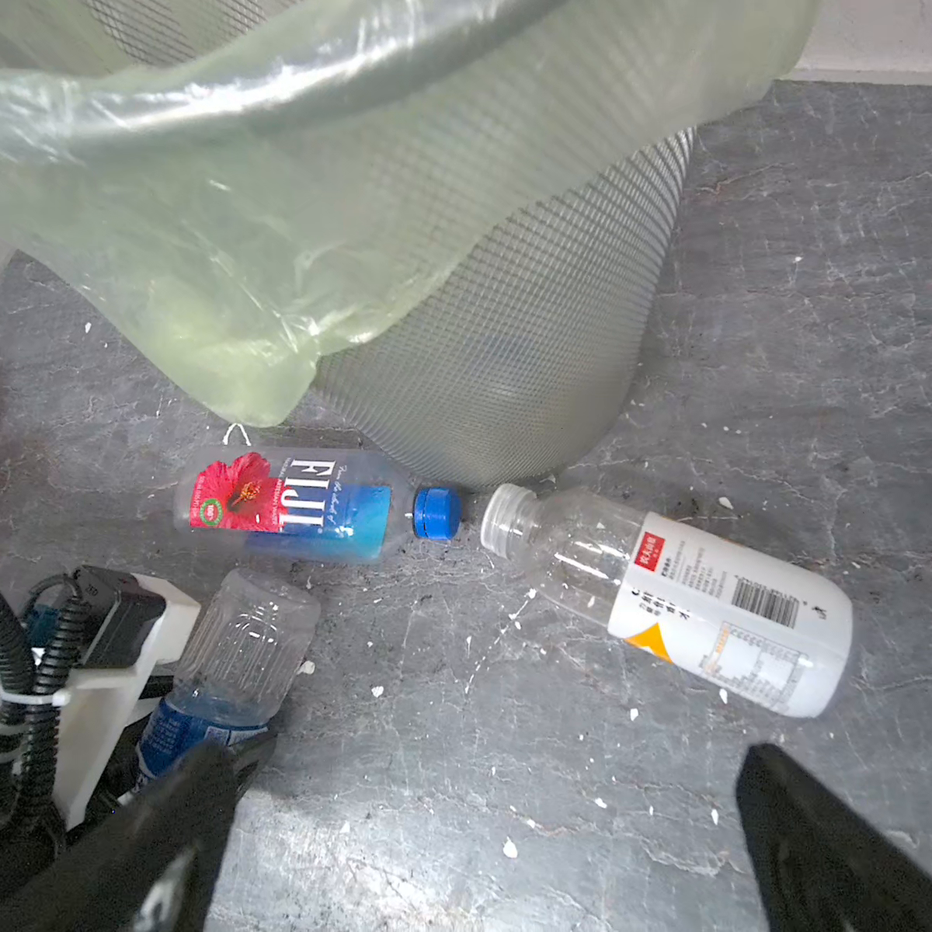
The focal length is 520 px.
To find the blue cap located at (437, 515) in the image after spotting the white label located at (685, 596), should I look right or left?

Left.

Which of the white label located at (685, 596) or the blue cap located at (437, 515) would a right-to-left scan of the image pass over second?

The blue cap.

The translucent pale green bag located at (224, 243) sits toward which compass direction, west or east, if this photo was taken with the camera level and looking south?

East.

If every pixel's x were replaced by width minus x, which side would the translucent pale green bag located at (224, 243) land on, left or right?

Right.

